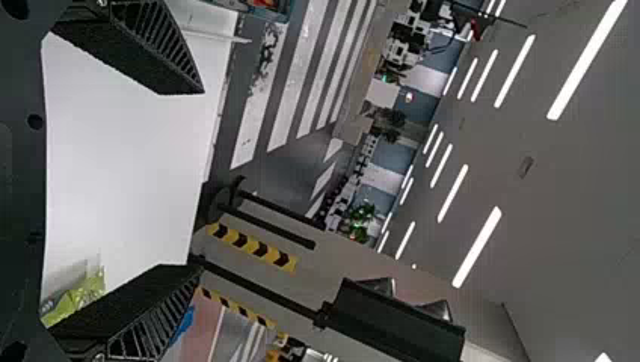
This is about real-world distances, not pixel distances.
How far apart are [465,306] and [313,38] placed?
9.631 ft

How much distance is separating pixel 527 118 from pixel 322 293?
3632mm

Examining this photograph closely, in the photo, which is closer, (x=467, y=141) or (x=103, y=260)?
(x=103, y=260)

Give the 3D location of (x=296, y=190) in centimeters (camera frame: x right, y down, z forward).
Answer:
(-40.2, 19.3, 560.5)

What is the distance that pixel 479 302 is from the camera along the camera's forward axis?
2988 millimetres

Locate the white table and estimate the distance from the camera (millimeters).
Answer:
(129, 165), 506 millimeters

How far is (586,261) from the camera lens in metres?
2.280

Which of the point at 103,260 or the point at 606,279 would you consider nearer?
the point at 103,260

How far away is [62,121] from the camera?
1.243ft

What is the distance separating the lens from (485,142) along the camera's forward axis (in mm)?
5661

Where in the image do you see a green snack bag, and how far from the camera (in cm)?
[80,296], 51.6 cm

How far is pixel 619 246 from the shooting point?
6.752 feet

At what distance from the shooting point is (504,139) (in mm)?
4811

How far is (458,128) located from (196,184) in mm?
8625

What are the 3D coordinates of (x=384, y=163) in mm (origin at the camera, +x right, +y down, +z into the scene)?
(3019, -750, 15494)

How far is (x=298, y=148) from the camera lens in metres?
4.572

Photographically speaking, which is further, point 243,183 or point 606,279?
point 243,183

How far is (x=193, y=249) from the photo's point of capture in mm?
2646

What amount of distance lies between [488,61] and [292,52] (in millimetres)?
7041
